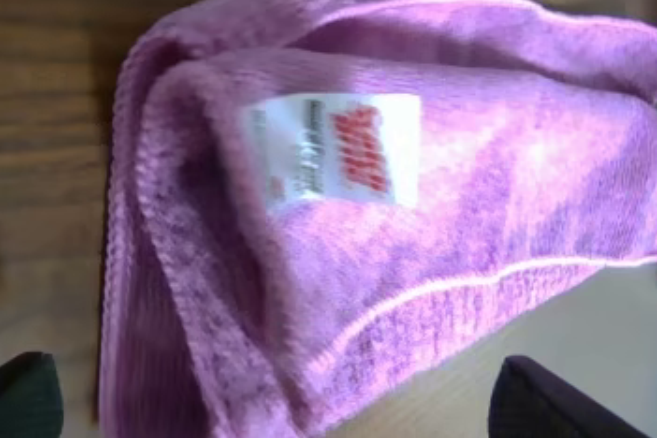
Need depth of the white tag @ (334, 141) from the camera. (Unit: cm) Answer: 11.1 cm
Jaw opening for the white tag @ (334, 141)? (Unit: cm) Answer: 1.9 cm
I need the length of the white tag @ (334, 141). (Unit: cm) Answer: 3.0 cm
